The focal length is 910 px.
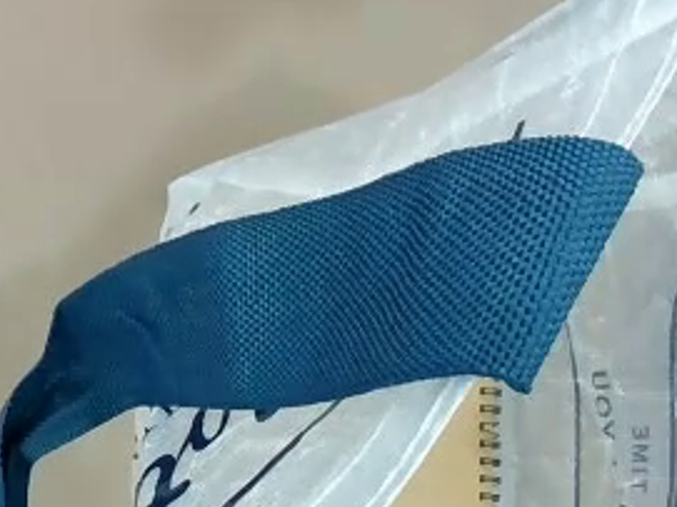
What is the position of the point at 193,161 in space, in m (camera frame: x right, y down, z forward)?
(-0.063, -0.042, 0.399)

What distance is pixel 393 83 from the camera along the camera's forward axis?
0.45 meters

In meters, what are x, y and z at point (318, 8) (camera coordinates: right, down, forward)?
(-0.007, -0.119, 0.433)

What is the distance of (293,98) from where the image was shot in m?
0.42

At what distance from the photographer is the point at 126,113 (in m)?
0.39

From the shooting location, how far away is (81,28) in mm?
384

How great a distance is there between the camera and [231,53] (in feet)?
1.35

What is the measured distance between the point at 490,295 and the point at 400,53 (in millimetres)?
354

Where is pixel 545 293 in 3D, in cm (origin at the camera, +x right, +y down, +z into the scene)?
(2.6, 0.4, 11.0)

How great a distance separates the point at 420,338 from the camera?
4.51 inches

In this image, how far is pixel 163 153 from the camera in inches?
15.51

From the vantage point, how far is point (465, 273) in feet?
0.37

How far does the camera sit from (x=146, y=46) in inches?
15.58
